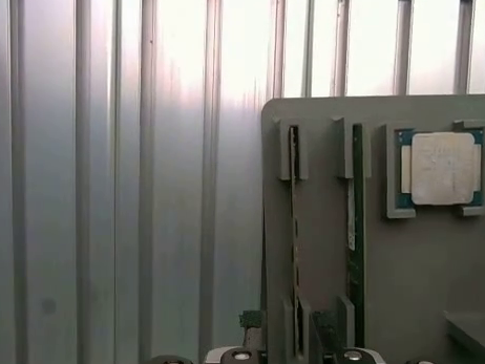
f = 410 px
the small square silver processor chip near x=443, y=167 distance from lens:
9.5 inches
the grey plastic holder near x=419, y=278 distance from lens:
10.1 inches
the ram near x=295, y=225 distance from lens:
9.3 inches
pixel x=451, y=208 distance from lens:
10.0 inches
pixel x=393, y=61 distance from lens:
10.2 inches
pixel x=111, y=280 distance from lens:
10.5 inches
